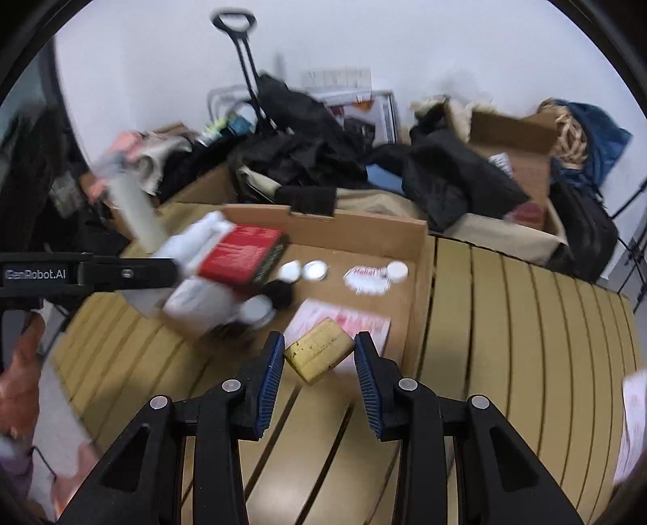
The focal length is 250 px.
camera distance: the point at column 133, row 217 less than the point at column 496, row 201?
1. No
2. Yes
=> 1. No
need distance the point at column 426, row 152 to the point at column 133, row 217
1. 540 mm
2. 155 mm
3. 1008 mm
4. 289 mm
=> 1. 540 mm
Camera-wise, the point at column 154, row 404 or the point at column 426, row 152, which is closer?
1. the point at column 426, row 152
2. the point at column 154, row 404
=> 2. the point at column 154, row 404
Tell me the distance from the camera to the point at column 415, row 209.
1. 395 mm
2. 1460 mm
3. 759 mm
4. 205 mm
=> 1. 395 mm
